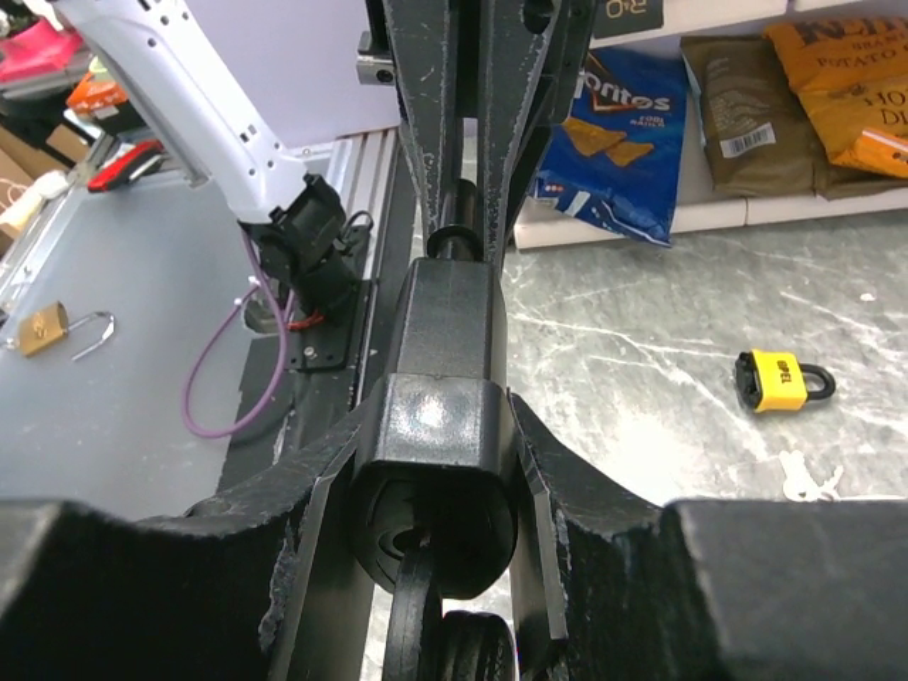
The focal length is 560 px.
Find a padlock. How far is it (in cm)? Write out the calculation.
Pixel: (771, 382)
Edge pixels: (785, 352), (785, 410)
Apparent size = 410 - 352 = 58 px
Real size ≈ 4.7 cm
Distance = focal length * real size / apparent size = 560 * 4.7 / 58 = 45.4 cm
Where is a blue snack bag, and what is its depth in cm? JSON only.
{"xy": [610, 169], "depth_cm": 54.5}
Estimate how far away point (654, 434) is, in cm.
45.6
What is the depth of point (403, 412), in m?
0.095
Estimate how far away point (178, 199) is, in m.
0.802
